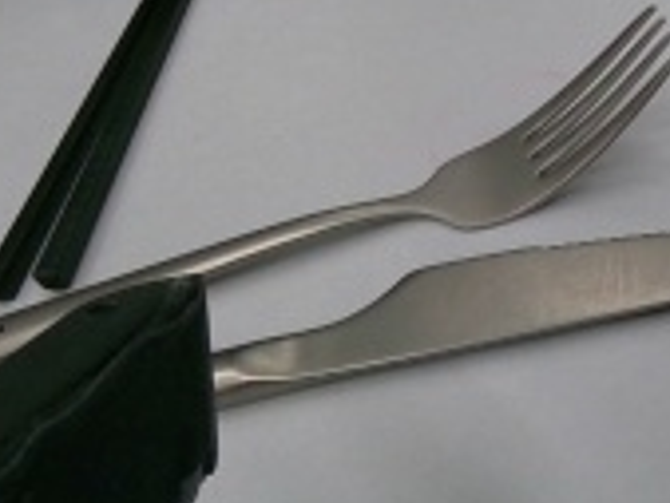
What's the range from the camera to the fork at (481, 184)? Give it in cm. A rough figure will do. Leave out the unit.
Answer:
19
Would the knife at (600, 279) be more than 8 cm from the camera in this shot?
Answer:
Yep
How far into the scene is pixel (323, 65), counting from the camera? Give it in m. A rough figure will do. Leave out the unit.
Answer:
0.24
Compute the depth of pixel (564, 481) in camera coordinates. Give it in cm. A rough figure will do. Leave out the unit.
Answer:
14
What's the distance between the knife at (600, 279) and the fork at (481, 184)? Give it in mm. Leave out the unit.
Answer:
38
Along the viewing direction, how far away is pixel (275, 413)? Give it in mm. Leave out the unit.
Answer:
172
